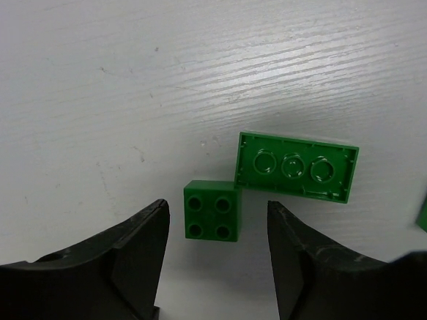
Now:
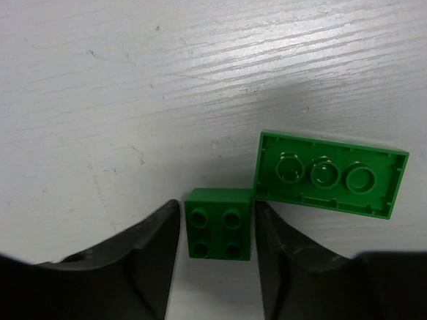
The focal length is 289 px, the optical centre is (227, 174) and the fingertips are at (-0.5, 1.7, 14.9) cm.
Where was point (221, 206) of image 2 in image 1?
[214, 193]
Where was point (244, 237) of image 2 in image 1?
[232, 220]
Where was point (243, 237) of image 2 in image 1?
[231, 220]
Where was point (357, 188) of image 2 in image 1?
[319, 178]
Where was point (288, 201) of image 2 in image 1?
[265, 189]
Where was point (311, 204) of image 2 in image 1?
[283, 192]
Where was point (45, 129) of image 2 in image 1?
[60, 132]
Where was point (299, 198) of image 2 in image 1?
[273, 187]
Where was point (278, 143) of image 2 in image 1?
[254, 141]
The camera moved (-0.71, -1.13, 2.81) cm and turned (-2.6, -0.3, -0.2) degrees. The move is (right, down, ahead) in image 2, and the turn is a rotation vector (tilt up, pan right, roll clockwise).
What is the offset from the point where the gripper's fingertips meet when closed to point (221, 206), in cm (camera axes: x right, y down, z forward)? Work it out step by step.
Match in image 1: (214, 193)
Lens distortion: small
Corrected for the turn = (214, 193) rotated by (2.6, 0.3, 0.2) degrees = (215, 180)
Disparity in y = 180 − 206 = -26 px
Pixels from centre = 180 − 174 = 6 px
Depth = (focal length × move down − pixels from centre × move ahead) / disparity = (289 × (-1.13) − 6 × 2.81) / (-26) = (-326.57 − 16.86) / (-26) = -343.43 / (-26) = 13.2 cm
Right of the camera = (x − centre x) × depth / focal length = (221 − 227) × 13.2 / 289 = -0.3 cm
Down from the camera = (y − centre y) × depth / focal length = (206 − 174) × 13.2 / 289 = 1.5 cm
Offset = (right, down, depth) − fingertips = (-0.3, 1.5, 13.2) − (-0.5, 1.7, 14.9) = (0.2, -0.2, -1.7) cm
Between the fingers? maybe
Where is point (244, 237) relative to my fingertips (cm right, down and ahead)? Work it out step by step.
Match in image 1: (232, 220)
Lens distortion: small
Corrected for the turn = (232, 220) rotated by (2.6, 0.3, 0.2) degrees = (233, 207)
Disparity in y = 207 − 237 = -30 px
Pixels from centre = 207 − 174 = 33 px
Depth = (focal length × move down − pixels from centre × move ahead) / disparity = (289 × (-1.13) − 33 × 2.81) / (-30) = (-326.57 − 92.73) / (-30) = -419.3 / (-30) = 14.0 cm
Right of the camera = (x − centre x) × depth / focal length = (244 − 227) × 14.0 / 289 = 0.8 cm
Down from the camera = (y − centre y) × depth / focal length = (237 − 174) × 14.0 / 289 = 3.1 cm
Offset = (right, down, depth) − fingertips = (0.8, 3.1, 14.0) − (-0.5, 1.7, 14.9) = (1.3, 1.4, -0.9) cm
Between the fingers? yes
